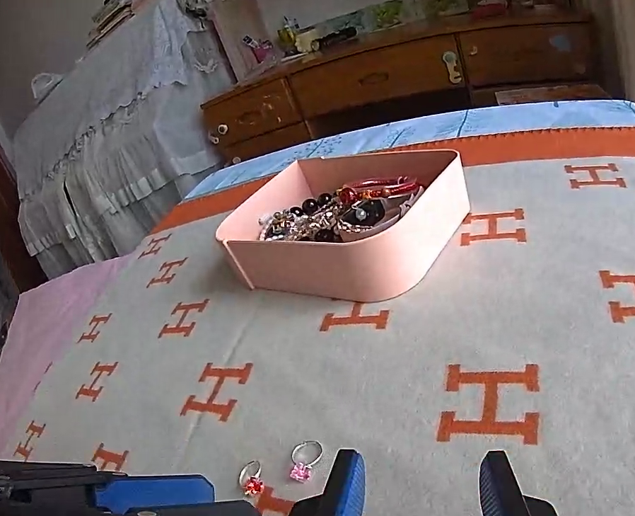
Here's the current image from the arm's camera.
**Please report the distance between the lens and the spot at pixel column 136, row 439. Report lengths in cm. Reply in plain English.**
The depth is 26.9 cm.

**Measure the straight-line distance from the spot at pixel column 136, row 439 to the spot at pixel column 451, row 360. Report lengths in cm. Reply in plain English.**
Approximately 22.0 cm.

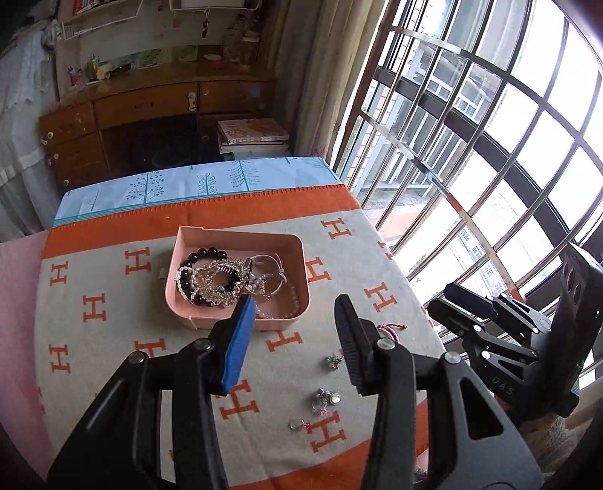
**Please report the distance between the lens and the spot at pixel column 357, row 222. Report lengths in cm. Reply in plain English.**
The depth is 44.7 cm.

**Measure the straight-line distance from the spot at pixel column 342, row 92 to the spot at pixel column 357, row 222. Report lengths in cm. Reply in plain English.**
Approximately 40.3 cm.

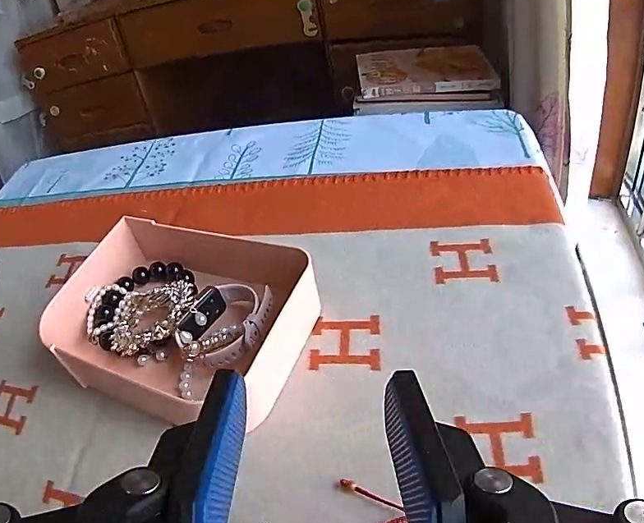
**Please report the distance between the lens and the spot at pixel column 600, row 86. Report lengths in cm. Reply in plain English.**
The depth is 60.9 cm.

**Measure the straight-line distance from the spot at pixel column 339, row 290 to the spot at pixel column 252, row 72. Report lengths in cm. Reply in plain English.**
Approximately 101.1 cm.

